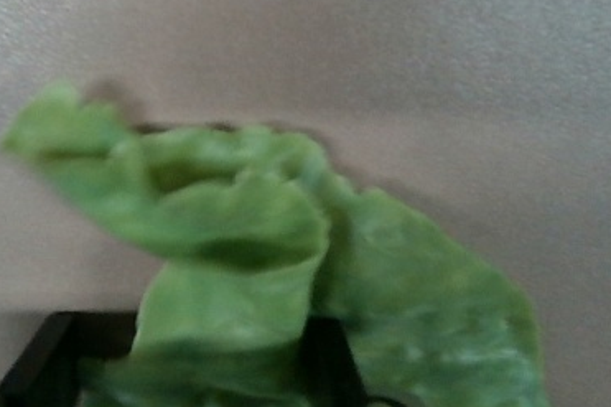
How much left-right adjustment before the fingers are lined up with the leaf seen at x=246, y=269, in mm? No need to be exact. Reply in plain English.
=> Roughly 13 millimetres to the right for the leaf seen at x=246, y=269.
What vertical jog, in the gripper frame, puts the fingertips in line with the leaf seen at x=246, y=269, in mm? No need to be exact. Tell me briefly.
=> 35 millimetres up.
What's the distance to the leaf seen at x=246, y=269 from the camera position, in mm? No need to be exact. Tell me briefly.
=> About 134 millimetres.
